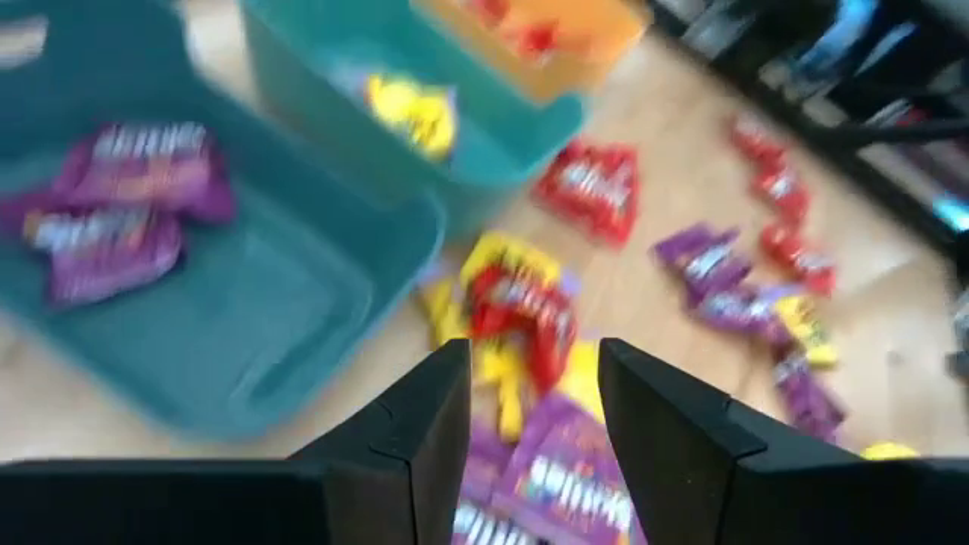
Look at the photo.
Q: Suppose a hand presses on the camera-view right side of the red packet near 586,188 and shoves it sideways; will the red packet near 586,188 go away from the gripper or toward the gripper?
A. away from the gripper
B. toward the gripper
A: B. toward the gripper
Q: Would the purple candy packet near 560,491 need a longer hook than the red packet near 586,188 to pull it in to the camera?
A. no
B. yes
A: A. no
Q: Would a small move of the gripper to the camera's right take it farther from the red packet near 586,188?
A. yes
B. no
A: B. no
Q: Would the red packet near 586,188 need a longer hook than the purple candy packet near 560,491 to pull it in to the camera?
A. no
B. yes
A: B. yes
Q: If you faced the camera, which of your ears, right or left, would be nearer to the teal bin near 318,38?
A. left
B. right
A: B. right
